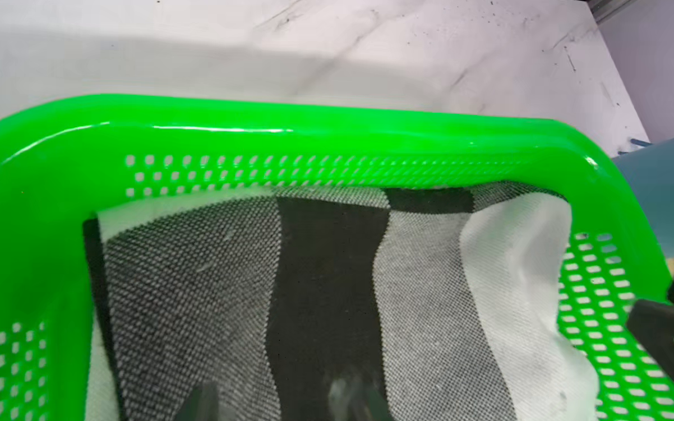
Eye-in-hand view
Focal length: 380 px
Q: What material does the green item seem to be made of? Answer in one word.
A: Plastic
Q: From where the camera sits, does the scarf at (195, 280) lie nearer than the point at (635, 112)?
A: yes
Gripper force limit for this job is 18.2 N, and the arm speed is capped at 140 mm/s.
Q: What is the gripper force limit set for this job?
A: It is 18.2 N
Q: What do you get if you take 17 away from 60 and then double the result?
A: You get 86, because 60 minus 17 is 43 and twice 43 is 86.
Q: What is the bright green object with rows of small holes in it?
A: It is a basket.
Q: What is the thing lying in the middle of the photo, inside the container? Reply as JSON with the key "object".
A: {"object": "folded cloth"}
